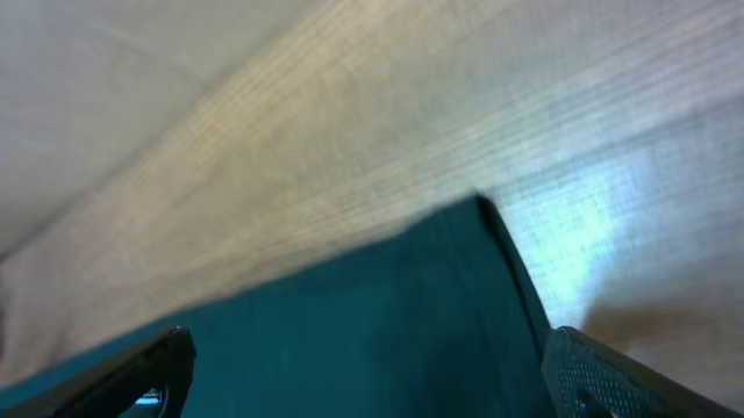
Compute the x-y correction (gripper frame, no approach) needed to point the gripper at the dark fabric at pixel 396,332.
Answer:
right 13 millimetres, down 53 millimetres
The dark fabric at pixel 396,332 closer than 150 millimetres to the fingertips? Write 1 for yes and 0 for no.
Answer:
1
